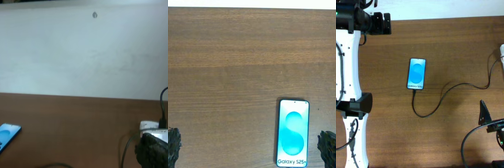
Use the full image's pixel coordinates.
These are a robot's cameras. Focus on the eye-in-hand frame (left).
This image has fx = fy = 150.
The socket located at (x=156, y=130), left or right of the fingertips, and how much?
Looks like 0.219m right.
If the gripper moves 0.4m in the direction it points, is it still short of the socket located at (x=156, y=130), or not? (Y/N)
N.
